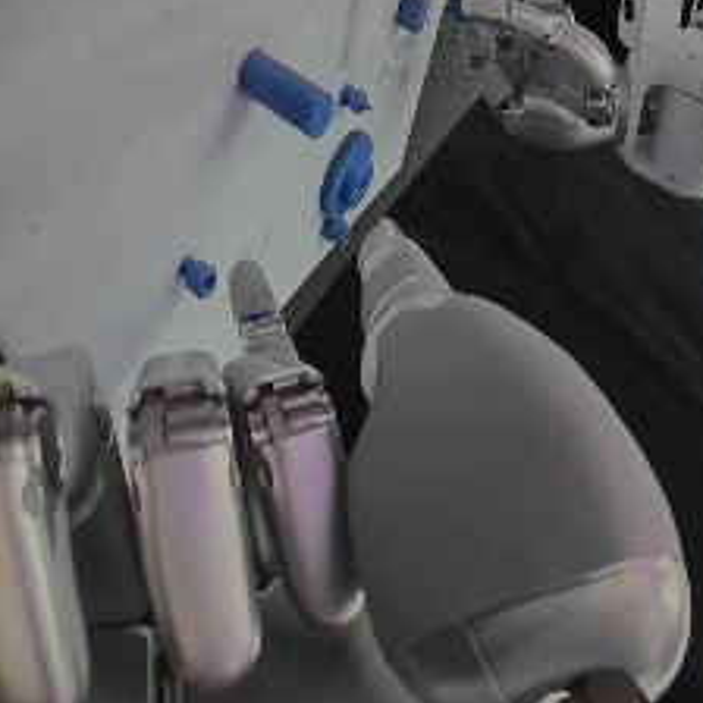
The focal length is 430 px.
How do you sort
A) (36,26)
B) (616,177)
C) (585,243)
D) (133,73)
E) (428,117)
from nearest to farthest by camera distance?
(36,26)
(133,73)
(428,117)
(585,243)
(616,177)

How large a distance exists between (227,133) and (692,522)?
123.3 cm

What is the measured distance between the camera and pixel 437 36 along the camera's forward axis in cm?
36.4

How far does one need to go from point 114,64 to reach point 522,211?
1.197 metres

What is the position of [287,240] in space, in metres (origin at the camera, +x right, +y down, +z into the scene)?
(-0.046, -0.063, 0.295)

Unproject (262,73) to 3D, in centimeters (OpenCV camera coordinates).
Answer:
(-3.6, -8.4, 14.6)

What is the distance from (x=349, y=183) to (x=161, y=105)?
0.646ft

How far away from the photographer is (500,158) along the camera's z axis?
121.1 centimetres

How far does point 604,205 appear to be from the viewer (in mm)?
1266

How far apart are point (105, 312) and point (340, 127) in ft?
0.633

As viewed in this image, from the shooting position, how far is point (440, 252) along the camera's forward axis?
0.974 meters

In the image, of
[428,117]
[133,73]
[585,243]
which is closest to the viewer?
[133,73]

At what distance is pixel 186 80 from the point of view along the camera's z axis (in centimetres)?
13.0

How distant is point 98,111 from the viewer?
0.346 ft

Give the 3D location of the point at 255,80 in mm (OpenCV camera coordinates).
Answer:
(-38, -83, 147)

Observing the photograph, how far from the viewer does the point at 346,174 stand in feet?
0.984

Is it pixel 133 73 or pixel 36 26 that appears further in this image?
pixel 133 73

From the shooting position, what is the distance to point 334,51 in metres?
0.219

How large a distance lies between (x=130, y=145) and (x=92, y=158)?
0.014 meters

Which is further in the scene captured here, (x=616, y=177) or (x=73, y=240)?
(x=616, y=177)

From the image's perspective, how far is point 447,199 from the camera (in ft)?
3.507

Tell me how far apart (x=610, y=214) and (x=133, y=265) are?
1517mm

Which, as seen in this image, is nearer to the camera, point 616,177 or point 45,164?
point 45,164
